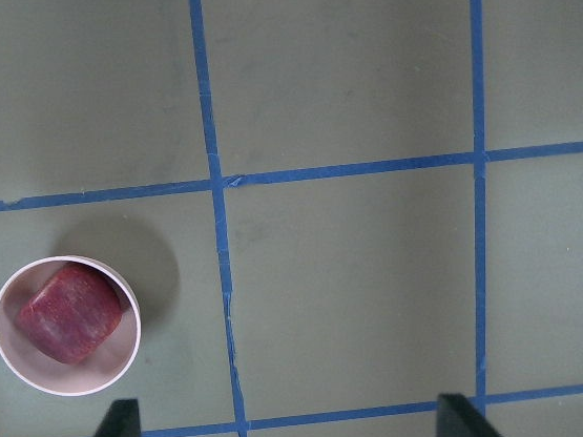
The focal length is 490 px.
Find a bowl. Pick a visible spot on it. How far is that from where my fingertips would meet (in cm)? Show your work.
Where the fingertips would meet: at (285, 408), depth ≈ 16.0 cm
Bowl: at (82, 378), depth ≈ 41.4 cm
Ahead = object depth - fingertip depth = 41.4 - 16.0 = 25.4 cm
Right of the fingertips ≈ -15.3 cm
Down from the fingertips ≈ 6.6 cm
Straight-line distance = √(ahead² + right² + down²) = √(25.4² + (-15.3)² + 6.6²) = 30.4 cm
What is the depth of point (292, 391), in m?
0.46
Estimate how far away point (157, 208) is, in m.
0.43
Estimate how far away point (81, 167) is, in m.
0.42
